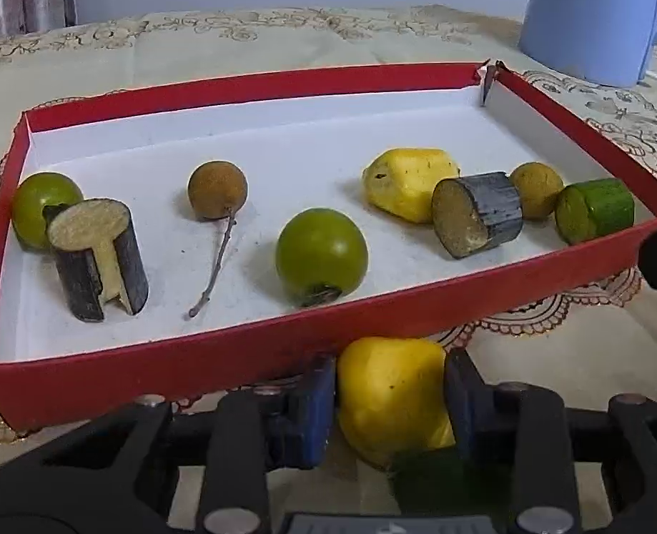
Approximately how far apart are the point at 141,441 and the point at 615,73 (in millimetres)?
584

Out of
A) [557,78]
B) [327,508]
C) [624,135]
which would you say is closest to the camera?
[327,508]

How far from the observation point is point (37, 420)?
151 millimetres

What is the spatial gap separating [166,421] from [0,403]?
87 mm

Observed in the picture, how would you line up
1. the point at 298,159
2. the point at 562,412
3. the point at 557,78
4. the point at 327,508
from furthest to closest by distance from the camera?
the point at 557,78, the point at 298,159, the point at 327,508, the point at 562,412

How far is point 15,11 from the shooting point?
73.1 cm

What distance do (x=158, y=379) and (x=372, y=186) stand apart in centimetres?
14.2

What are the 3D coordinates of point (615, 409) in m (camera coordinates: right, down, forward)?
(0.053, 0.028, 0.088)

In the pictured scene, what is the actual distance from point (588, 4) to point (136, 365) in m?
0.54

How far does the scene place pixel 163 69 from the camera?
392mm

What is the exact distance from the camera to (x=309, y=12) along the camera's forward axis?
572 millimetres

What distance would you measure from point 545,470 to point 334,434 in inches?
3.87

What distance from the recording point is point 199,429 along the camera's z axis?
9.9 cm

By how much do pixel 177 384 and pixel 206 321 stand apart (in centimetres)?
4.0

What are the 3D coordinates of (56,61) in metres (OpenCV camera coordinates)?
(-0.246, -0.175, 0.404)

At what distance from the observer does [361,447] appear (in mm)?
147

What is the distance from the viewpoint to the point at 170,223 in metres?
0.24

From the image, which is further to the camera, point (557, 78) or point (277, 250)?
point (557, 78)

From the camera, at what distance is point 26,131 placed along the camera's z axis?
0.838 ft

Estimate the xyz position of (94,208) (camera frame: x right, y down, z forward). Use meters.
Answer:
(-0.090, -0.021, 0.189)

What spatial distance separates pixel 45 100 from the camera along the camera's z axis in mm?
344

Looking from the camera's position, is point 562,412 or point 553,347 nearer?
point 562,412

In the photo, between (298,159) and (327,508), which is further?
(298,159)
